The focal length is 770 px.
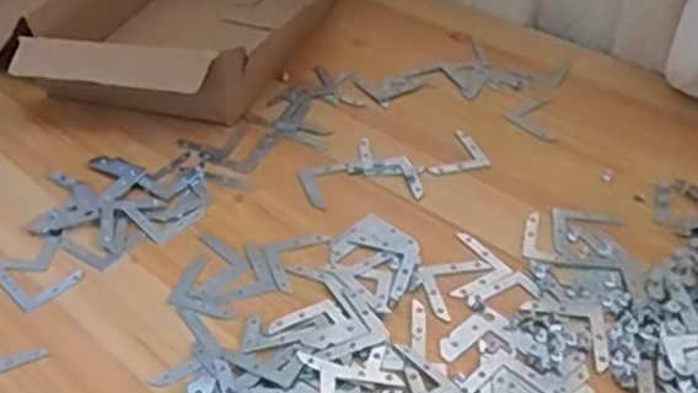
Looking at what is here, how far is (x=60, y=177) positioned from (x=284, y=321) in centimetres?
21.3

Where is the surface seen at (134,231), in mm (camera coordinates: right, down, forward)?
(-140, 23, 489)

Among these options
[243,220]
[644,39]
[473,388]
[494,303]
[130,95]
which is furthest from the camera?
[644,39]

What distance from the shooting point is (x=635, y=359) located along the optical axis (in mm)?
423

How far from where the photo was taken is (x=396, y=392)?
398mm

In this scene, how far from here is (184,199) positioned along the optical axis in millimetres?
519

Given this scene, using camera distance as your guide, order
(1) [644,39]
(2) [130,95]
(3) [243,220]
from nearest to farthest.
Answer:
(3) [243,220] < (2) [130,95] < (1) [644,39]

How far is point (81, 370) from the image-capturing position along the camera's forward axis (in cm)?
39.5

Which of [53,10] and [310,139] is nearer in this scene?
[310,139]

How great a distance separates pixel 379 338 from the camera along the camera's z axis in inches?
16.72

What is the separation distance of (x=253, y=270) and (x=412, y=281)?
9.4 centimetres

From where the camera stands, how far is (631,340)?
431 millimetres

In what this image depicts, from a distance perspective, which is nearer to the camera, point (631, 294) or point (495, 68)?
point (631, 294)

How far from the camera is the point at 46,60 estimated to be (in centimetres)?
57.1

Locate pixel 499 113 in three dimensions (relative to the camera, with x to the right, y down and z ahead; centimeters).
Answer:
(11.2, -6.3, 61.2)

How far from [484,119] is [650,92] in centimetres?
13.4

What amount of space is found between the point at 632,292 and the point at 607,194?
9.5cm

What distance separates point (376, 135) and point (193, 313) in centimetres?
21.6

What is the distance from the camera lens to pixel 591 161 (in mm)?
565

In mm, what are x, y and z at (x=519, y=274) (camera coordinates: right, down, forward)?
(98, 46, 472)

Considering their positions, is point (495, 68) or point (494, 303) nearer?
point (494, 303)

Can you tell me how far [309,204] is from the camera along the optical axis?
20.42 inches

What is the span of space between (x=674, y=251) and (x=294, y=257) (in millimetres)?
223
